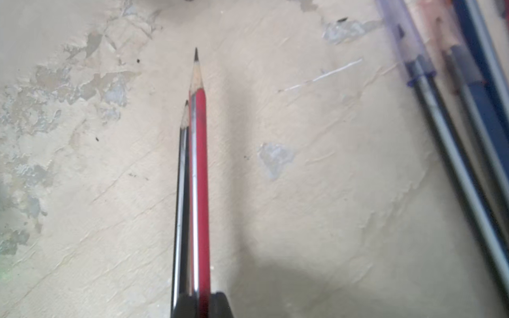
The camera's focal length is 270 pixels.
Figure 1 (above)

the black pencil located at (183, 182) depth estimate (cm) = 13.2
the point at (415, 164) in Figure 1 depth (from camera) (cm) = 12.6
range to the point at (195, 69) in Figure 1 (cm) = 15.2
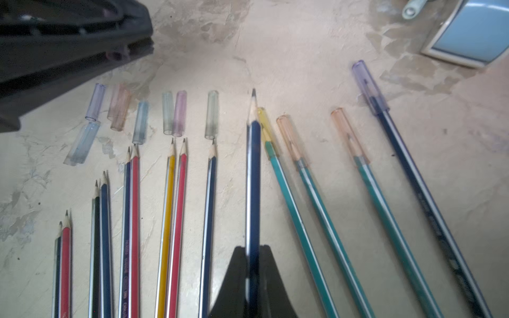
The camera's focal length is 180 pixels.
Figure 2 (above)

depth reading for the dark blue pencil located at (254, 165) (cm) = 10.6
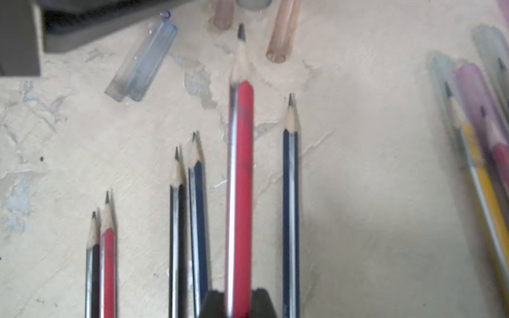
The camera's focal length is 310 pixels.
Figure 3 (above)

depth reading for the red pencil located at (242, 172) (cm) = 9.7
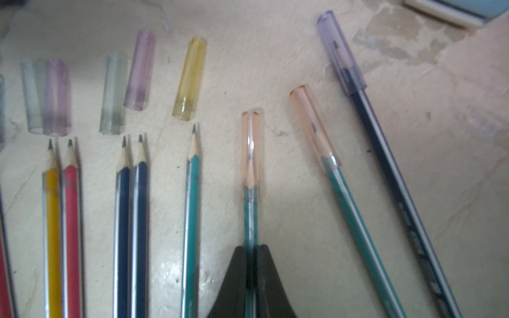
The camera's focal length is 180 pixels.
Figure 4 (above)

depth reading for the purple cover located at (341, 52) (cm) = 10.3
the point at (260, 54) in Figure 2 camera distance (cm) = 19.1
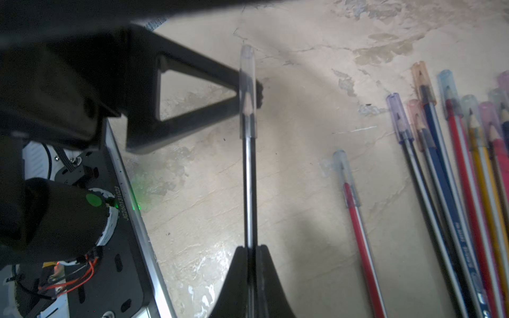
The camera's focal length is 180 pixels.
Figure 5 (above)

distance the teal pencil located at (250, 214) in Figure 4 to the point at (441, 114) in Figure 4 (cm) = 12.1
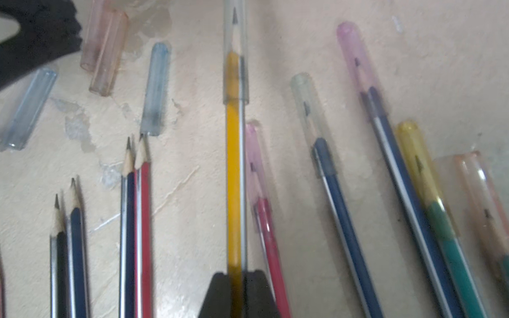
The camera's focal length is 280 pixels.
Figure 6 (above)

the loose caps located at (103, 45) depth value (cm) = 15.9
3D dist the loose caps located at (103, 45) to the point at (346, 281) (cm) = 17.5
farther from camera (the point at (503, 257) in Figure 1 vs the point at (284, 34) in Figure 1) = point at (284, 34) in Figure 1
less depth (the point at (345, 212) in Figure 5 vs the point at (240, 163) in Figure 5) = point at (345, 212) in Figure 5
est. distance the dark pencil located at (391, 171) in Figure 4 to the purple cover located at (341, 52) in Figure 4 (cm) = 6.8
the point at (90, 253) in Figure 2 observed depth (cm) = 16.9
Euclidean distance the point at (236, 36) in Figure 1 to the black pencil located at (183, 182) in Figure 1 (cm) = 8.6
